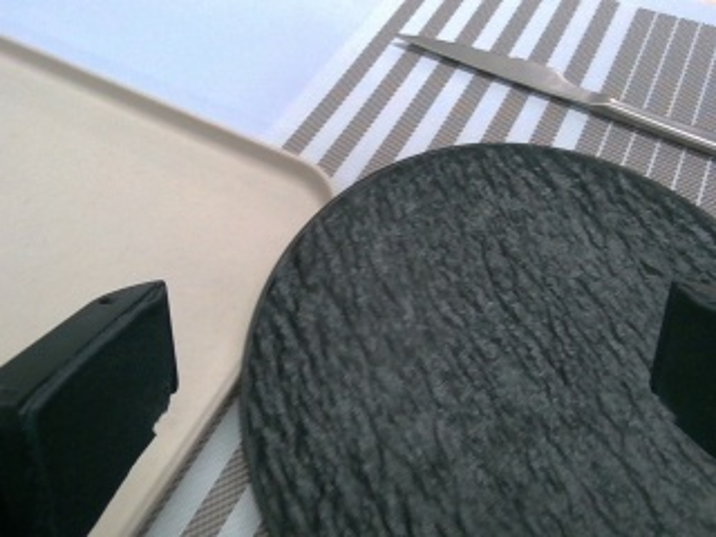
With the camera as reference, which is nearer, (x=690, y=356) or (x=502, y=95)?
(x=690, y=356)

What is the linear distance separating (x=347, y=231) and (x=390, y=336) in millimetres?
49

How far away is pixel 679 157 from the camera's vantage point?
24.4 centimetres

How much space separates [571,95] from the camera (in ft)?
0.866

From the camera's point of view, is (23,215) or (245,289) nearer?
(245,289)

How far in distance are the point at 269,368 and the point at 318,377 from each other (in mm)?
18

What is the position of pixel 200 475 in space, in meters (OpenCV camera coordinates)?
(-0.058, 0.077, 0.181)

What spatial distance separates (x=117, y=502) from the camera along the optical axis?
17.5cm

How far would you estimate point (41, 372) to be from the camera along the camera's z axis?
0.063 metres

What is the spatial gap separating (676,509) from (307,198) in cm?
19.0

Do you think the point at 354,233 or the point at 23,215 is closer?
the point at 354,233

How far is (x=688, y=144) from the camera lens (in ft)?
0.800

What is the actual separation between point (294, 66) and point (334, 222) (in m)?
0.134

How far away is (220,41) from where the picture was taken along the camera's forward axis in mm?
304

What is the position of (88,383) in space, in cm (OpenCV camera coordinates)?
(-3.7, 1.6, 6.7)

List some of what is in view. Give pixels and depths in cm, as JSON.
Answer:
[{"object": "plate", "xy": [475, 325], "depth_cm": 19.2}, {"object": "knife", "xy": [607, 108], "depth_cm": 25.6}, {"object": "tray", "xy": [25, 202], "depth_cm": 24.7}, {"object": "striped placemat", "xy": [699, 68], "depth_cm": 27.5}]

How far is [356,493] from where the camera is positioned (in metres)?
0.161

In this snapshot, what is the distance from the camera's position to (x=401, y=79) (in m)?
0.281
